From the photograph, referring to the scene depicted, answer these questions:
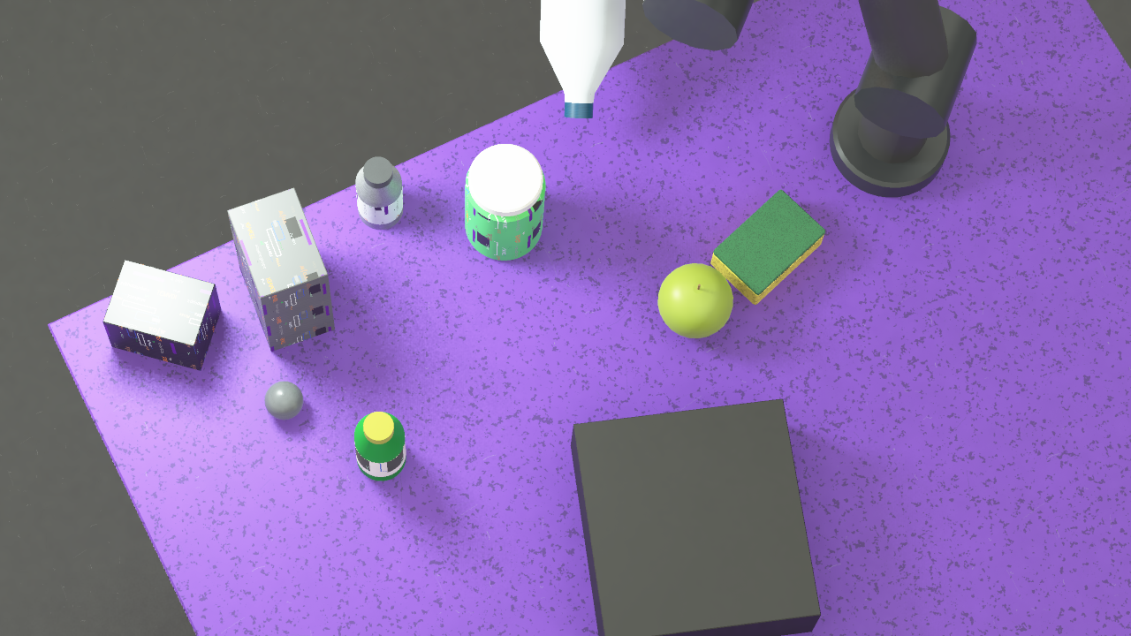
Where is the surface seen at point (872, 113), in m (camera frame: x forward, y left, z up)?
(2.689, -0.311, 0.207)

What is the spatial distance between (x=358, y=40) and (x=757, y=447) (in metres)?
1.333

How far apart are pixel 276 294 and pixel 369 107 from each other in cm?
117.2

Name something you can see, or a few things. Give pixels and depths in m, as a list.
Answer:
- ball (284,400): 2.696 m
- box (282,268): 2.614 m

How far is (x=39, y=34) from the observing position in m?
3.768

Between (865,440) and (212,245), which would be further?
(212,245)

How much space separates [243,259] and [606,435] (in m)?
0.404

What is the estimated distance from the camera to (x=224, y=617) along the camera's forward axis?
2.657 meters

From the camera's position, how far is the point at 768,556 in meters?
2.623

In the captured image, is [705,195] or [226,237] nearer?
[705,195]

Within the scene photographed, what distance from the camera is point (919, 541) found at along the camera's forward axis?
8.895 ft

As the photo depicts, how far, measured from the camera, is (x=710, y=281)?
2.725 meters

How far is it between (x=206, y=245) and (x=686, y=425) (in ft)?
3.924

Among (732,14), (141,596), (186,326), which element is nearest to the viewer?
(732,14)

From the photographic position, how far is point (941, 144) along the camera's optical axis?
282.6cm

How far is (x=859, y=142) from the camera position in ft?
9.261

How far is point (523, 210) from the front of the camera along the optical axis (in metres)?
2.684

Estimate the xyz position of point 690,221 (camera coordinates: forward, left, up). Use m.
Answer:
(2.822, -0.133, 0.103)
